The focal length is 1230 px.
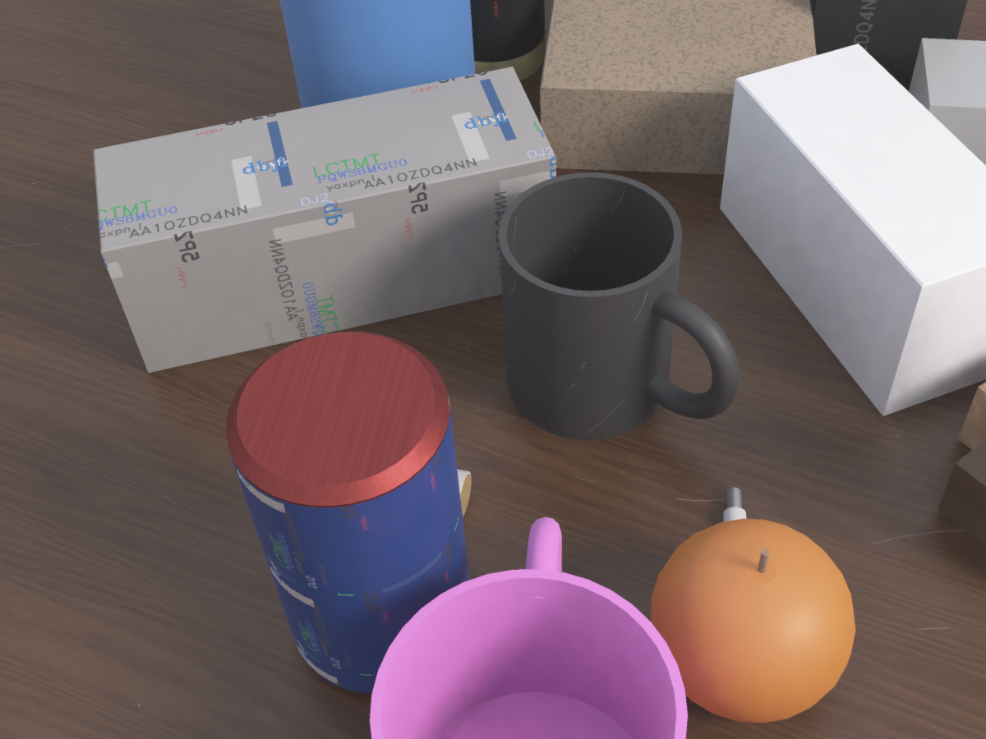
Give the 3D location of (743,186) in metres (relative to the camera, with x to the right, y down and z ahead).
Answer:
(0.113, -0.083, 0.556)

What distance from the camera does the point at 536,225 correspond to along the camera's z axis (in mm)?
490

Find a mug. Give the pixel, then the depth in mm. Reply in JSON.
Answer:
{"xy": [529, 661], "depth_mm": 407}

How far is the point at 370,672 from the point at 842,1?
0.395 meters

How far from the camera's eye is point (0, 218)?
60.8 cm

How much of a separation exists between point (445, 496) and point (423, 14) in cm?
26.0

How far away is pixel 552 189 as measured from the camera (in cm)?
48.1

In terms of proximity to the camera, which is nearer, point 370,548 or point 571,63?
point 370,548

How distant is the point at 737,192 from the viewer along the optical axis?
22.18 inches

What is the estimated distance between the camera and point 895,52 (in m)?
0.613

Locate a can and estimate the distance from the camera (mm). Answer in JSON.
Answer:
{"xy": [350, 493], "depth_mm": 340}

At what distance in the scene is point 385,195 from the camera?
0.496m

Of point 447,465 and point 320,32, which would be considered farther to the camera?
point 320,32

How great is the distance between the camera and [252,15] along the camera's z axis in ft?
2.352

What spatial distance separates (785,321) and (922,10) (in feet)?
0.594

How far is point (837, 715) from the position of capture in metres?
0.417

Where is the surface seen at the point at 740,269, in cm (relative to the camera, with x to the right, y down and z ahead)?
(11.3, -4.5, 56.0)

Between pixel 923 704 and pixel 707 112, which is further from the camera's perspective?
pixel 707 112
